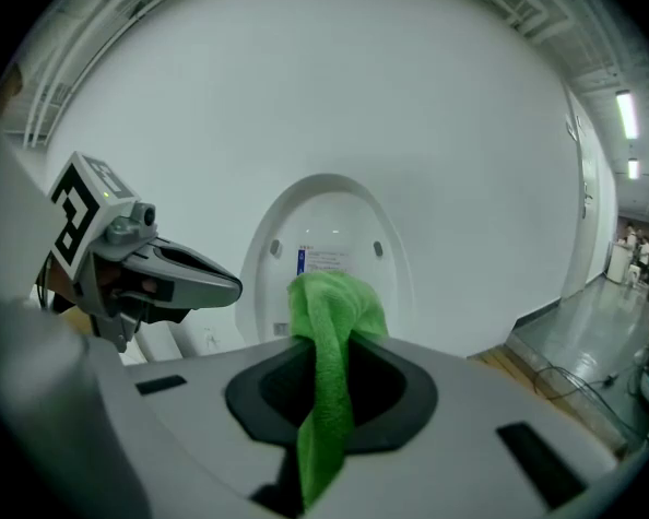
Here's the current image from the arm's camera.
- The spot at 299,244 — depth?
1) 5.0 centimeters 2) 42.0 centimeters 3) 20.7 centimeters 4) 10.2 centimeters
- 2)
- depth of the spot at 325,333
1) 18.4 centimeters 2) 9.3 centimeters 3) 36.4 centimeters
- 2)
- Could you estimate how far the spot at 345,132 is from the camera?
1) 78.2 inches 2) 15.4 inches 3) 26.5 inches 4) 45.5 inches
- 2)
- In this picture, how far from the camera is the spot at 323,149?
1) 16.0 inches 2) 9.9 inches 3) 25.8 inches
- 1)
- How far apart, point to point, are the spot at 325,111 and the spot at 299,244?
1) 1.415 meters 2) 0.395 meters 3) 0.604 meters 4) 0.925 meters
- 2)
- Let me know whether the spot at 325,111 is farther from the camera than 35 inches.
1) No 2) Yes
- 1)
